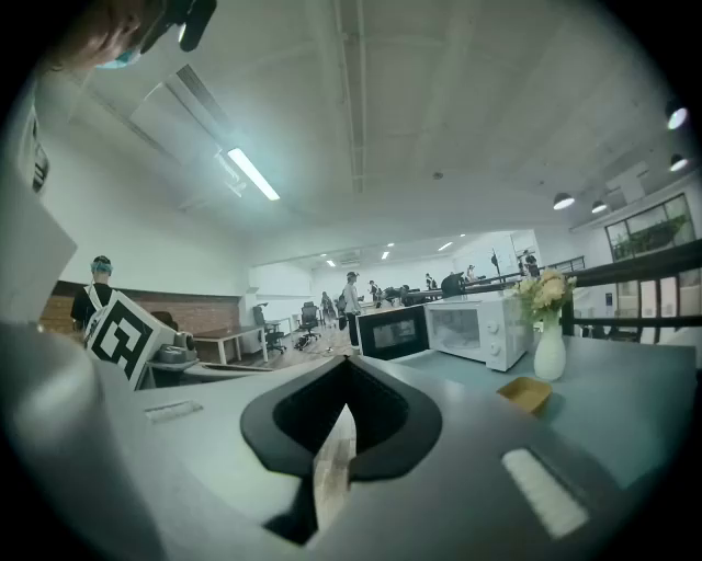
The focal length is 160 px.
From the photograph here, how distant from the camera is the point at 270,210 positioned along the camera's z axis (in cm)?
306.0

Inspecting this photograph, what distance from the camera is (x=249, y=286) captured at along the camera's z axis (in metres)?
3.607

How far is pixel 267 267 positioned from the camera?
4.000m

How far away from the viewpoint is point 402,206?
9.964 ft

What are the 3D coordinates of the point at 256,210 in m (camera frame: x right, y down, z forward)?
(-1.860, -1.308, 2.940)

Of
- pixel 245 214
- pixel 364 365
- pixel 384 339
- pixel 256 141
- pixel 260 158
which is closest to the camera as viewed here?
pixel 364 365

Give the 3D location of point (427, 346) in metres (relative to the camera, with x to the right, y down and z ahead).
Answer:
(0.395, 0.358, 0.759)

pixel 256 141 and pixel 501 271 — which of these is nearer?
pixel 256 141

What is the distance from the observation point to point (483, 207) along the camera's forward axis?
2.745m

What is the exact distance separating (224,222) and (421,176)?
4.093 m

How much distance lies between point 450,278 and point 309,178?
265.3 cm

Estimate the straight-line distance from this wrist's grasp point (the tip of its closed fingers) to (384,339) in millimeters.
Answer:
703

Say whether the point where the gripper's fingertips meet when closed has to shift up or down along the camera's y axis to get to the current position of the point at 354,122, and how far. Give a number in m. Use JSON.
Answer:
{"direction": "up", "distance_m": 2.077}

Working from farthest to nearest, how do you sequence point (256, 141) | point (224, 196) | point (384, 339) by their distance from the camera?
point (224, 196) → point (256, 141) → point (384, 339)

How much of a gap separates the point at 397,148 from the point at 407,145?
0.537 feet

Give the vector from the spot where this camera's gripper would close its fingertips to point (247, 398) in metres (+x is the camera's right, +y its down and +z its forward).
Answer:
(-0.035, -0.002, -0.053)

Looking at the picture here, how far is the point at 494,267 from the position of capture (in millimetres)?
3240

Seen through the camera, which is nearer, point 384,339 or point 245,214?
point 384,339

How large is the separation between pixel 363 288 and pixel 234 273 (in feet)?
10.027

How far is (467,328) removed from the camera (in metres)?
0.772

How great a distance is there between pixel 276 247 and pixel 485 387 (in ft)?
12.578

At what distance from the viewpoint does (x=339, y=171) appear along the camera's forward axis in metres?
2.546

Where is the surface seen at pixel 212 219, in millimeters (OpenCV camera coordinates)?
(-2742, -1135, 2672)

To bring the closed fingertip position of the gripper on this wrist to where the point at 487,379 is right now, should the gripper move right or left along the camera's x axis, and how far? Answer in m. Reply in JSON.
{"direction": "right", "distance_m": 0.446}

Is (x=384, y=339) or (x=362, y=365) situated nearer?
(x=362, y=365)

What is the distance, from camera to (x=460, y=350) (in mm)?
580

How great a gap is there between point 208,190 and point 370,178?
276.0 cm
